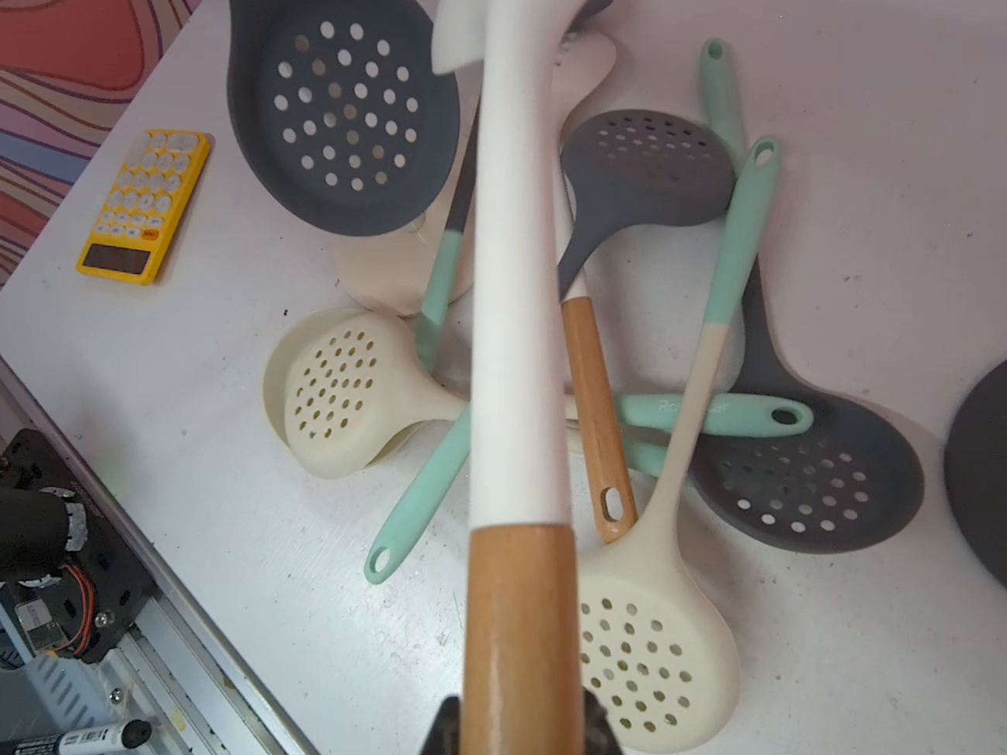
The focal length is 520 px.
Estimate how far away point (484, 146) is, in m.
0.115
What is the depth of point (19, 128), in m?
0.504
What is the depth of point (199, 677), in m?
0.364
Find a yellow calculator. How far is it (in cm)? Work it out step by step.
Position in the image: (148, 198)
Opposite edges: (113, 278), (176, 130)
Apparent span = √((176 - 113)² + (278 - 130)²) = 161 px
True span ≈ 13.9 cm
Depth = focal length · true span / apparent span = 520 · 13.9 / 161 = 44.9 cm
